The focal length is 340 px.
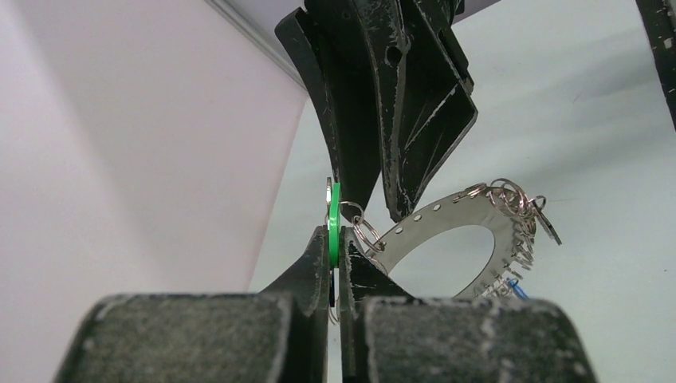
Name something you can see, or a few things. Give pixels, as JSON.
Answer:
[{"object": "green key", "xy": [335, 211]}, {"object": "keyring", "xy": [454, 211]}]

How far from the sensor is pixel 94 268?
54.4 cm

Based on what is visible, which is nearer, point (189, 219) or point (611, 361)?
point (611, 361)

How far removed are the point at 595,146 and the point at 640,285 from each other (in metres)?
0.168

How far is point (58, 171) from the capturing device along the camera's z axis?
0.532m

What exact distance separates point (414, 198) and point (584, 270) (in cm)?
29.3

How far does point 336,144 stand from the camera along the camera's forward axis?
197 mm

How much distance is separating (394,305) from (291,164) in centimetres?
83.4

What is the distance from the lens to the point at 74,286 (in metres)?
0.521

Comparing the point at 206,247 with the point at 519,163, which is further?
the point at 206,247

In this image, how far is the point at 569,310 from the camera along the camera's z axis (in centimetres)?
35.1

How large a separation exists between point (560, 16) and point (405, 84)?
52.2cm

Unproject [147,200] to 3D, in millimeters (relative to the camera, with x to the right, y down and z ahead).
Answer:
(-350, 16, 620)

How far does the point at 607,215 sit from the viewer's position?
369 mm

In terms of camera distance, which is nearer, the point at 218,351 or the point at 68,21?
the point at 218,351

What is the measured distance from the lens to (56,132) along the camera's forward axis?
1.766ft

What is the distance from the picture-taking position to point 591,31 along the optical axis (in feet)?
1.590

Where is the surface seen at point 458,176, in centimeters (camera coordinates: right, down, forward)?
(17.8, -2.3, 51.6)
